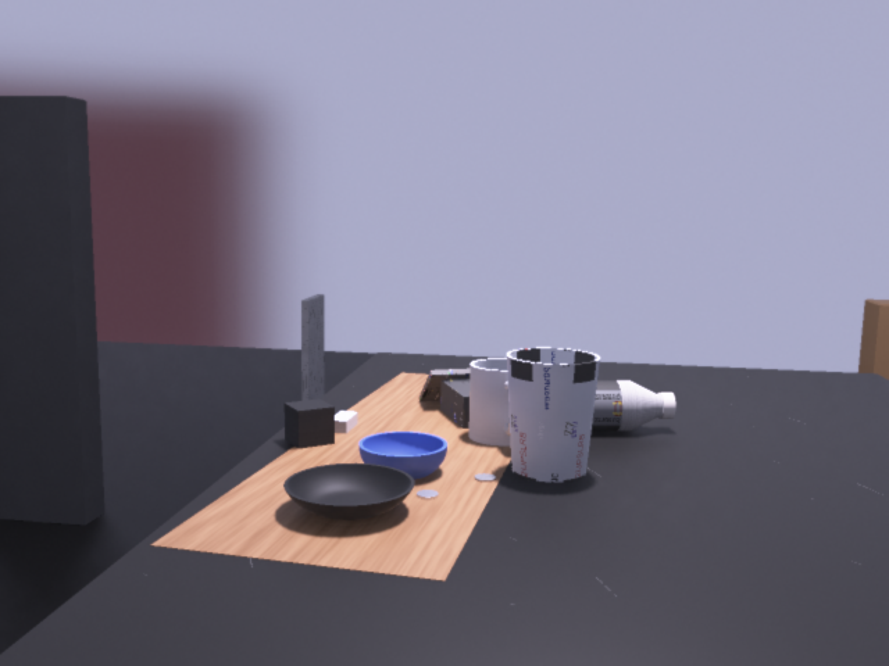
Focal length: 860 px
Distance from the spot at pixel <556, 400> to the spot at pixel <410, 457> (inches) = 5.4
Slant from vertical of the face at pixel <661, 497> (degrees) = 90
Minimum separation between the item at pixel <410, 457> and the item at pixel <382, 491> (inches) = 0.6
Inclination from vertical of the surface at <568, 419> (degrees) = 4
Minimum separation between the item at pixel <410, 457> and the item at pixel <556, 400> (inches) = 2.3
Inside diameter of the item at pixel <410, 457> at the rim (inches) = 3.0
